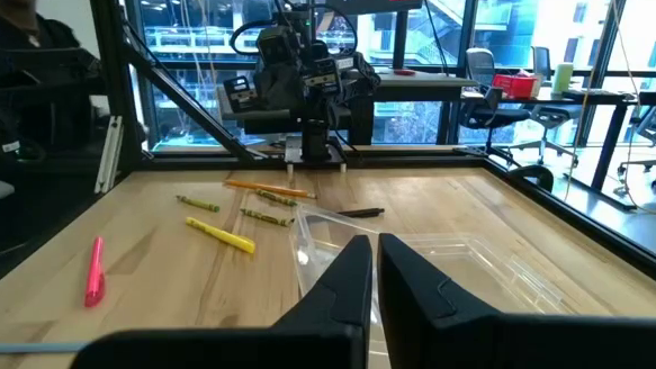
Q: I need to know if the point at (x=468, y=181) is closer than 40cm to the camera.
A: no
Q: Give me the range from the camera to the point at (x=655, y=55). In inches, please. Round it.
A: 124in or so.
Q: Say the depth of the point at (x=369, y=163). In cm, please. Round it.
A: Depth: 78cm.
